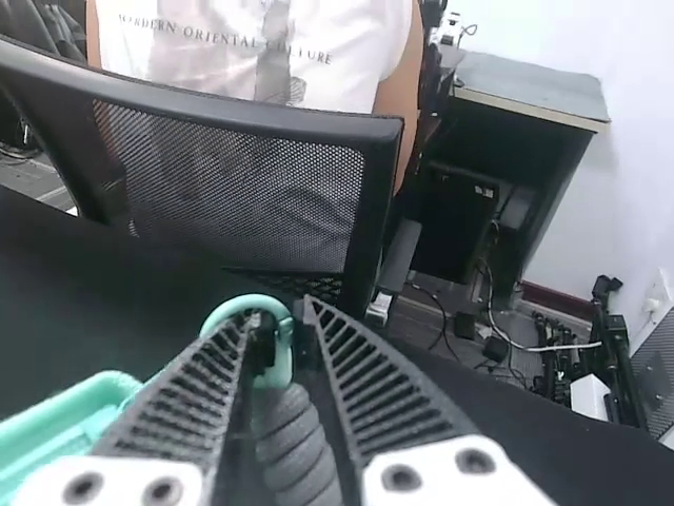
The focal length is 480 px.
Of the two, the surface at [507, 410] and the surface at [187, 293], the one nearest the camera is the surface at [507, 410].
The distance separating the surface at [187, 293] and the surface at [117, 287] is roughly 2.5 in.
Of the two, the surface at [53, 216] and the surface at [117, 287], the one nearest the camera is the surface at [117, 287].
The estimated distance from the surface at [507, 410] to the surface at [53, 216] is 19.1 in.
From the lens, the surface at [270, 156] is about 19.5 in away.
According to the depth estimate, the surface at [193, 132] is 19.4 in from the camera.
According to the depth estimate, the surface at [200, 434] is 3.4 in from the camera.
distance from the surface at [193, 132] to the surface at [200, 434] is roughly 17.7 in
